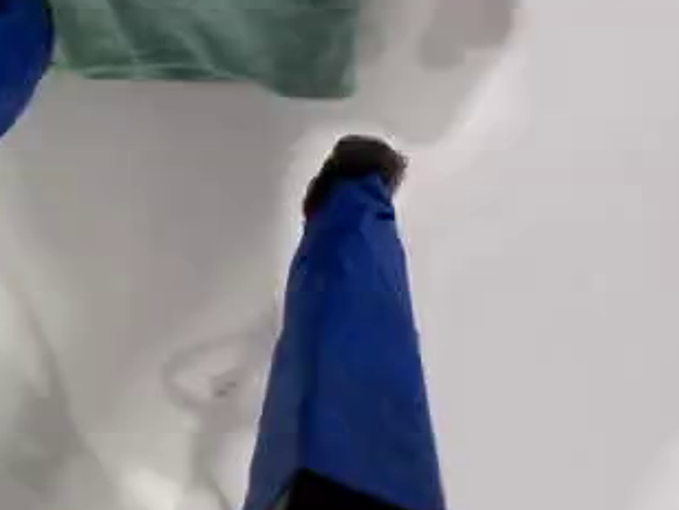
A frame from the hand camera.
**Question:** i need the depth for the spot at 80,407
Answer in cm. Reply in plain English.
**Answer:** Maybe 28.4 cm.

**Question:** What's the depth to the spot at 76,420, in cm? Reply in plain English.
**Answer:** Estimated at 28.8 cm.

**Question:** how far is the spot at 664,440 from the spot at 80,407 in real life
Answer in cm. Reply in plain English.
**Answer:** They're about 14.7 cm apart.

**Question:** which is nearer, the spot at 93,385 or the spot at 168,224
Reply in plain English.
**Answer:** The spot at 168,224 is nearer the lens.

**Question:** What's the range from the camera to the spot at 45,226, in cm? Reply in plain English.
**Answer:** That's 24.8 cm.

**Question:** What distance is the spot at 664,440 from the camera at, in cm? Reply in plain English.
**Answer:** It's 22.9 cm away.

